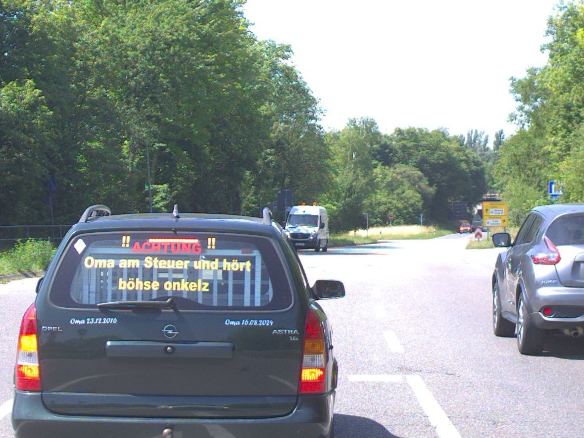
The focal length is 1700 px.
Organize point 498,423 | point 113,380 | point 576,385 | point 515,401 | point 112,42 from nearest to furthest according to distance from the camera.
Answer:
point 113,380
point 498,423
point 515,401
point 576,385
point 112,42

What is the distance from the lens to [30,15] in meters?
69.4

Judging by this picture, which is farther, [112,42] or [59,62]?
[112,42]

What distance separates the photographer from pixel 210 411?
26.3ft

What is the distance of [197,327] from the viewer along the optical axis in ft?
26.6

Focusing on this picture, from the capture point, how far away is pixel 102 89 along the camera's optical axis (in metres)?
76.9

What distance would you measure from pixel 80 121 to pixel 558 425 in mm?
61033

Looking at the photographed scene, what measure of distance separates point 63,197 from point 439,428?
58591mm

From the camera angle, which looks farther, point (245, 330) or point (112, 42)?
point (112, 42)

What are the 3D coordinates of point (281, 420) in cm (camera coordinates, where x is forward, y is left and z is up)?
(806, 5, -95)

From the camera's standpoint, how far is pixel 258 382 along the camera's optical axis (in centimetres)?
811

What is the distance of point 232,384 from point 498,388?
22.0 feet

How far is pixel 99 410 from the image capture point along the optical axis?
8.04m

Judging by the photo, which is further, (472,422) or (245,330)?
(472,422)

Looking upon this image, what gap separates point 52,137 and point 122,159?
9.03 metres

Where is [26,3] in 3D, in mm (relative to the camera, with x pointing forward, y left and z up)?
(68102, 10657, 8624)

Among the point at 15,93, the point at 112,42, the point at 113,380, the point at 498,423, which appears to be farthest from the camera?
the point at 112,42

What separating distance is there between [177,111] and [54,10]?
9.59 metres

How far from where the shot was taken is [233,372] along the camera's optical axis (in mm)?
7884

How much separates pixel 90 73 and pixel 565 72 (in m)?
21.9

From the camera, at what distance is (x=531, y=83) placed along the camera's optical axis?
239 feet

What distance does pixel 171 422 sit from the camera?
801 cm

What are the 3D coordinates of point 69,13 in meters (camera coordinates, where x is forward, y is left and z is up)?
(68.57, 9.00, 8.26)
